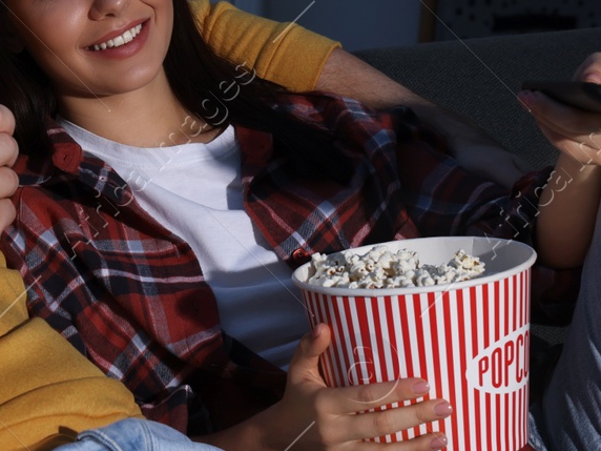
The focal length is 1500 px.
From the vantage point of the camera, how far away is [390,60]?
6.19 ft

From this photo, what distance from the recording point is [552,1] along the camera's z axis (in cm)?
400

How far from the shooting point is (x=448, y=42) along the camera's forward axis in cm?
189

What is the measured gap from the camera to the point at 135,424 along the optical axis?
1.32 meters

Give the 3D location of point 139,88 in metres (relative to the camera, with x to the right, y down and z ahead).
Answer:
(-0.18, -0.15, 1.63)

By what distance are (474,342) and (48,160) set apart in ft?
1.73

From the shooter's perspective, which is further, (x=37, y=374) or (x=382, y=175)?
(x=382, y=175)

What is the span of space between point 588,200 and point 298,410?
36 cm

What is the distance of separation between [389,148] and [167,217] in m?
0.26

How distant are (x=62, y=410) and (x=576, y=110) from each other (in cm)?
52

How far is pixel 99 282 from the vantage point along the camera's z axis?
1526 millimetres

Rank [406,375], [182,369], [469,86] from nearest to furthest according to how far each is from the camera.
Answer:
[406,375], [182,369], [469,86]

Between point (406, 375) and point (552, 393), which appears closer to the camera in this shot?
point (406, 375)

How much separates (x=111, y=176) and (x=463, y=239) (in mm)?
375

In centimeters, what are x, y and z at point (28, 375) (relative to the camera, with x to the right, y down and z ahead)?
(-25, 14, 137)

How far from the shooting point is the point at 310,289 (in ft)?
4.31

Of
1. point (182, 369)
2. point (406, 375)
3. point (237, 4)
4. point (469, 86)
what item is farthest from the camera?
point (237, 4)

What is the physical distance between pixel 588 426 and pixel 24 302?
0.56m

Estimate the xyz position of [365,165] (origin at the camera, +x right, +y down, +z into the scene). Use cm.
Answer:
(7, -7, 167)

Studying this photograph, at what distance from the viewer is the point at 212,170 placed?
5.43 feet

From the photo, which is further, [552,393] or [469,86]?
[469,86]

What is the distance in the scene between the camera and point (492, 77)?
1.88m

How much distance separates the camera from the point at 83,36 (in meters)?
1.57
